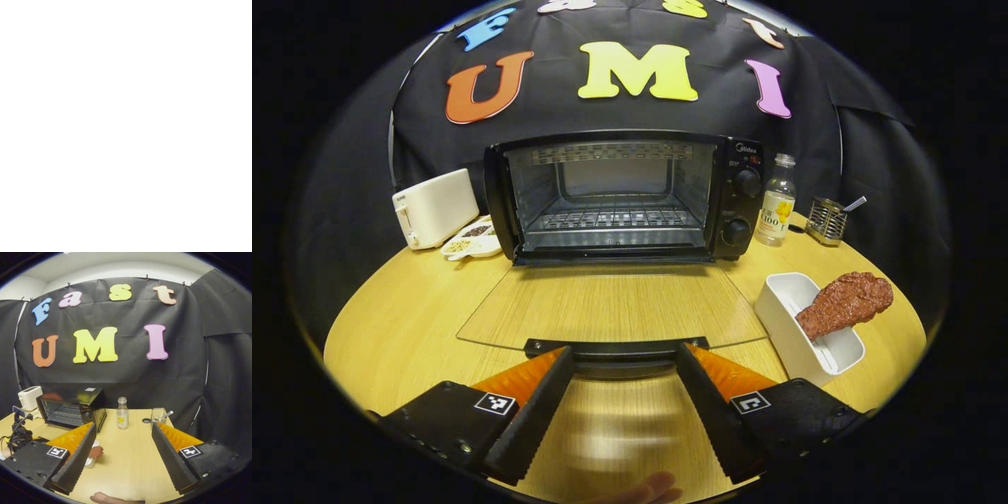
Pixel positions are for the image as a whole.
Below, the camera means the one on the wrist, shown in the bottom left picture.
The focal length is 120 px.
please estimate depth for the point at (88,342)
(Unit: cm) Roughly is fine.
79 cm.
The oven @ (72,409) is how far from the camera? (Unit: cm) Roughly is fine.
67 cm.
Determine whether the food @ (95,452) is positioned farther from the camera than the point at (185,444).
Yes.
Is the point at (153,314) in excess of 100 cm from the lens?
No.
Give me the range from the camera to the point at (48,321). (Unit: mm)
728 mm.
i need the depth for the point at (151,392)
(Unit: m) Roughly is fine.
0.84 m.
